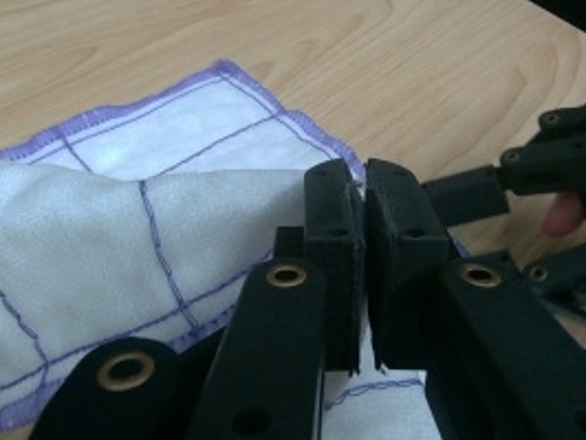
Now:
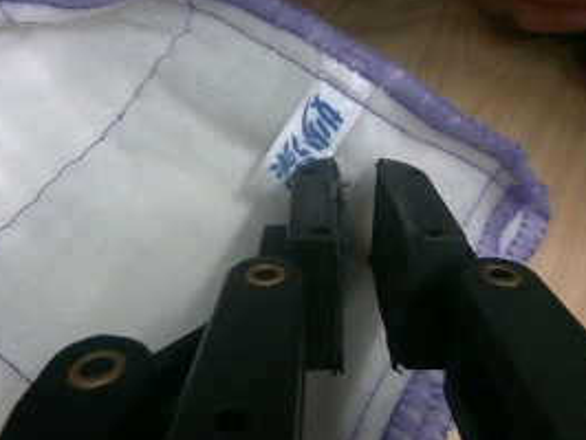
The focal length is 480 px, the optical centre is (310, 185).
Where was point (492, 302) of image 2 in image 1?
on the gripper
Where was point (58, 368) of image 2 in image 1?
on the gripper
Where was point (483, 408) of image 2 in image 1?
on the gripper
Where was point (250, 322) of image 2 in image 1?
on the gripper
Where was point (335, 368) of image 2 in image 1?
on the gripper
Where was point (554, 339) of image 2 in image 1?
on the gripper
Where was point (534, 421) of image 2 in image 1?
on the gripper
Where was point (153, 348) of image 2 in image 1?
on the gripper
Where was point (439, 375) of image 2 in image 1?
on the gripper
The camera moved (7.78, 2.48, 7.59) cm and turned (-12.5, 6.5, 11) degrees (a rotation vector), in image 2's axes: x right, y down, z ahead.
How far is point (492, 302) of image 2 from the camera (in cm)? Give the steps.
Match in image 1: it moves with the camera, so can't triangulate
Estimated depth ~ 6.4 cm
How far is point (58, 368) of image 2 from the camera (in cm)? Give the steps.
Match in image 1: it moves with the camera, so can't triangulate
Estimated depth ~ 5.7 cm
